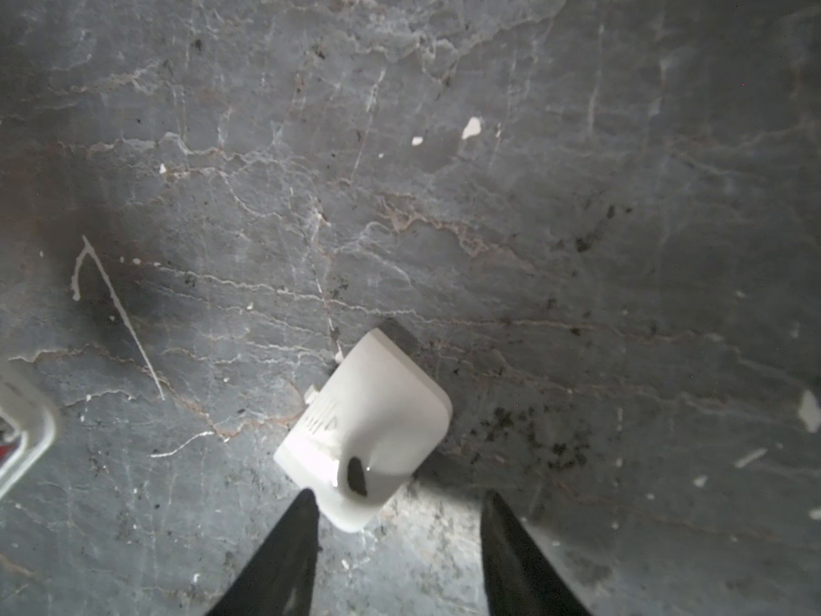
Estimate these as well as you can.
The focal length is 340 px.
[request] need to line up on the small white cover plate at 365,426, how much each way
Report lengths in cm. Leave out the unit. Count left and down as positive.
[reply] [+0.9, -1.3]
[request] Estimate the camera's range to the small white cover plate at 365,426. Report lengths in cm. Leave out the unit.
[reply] 10.1
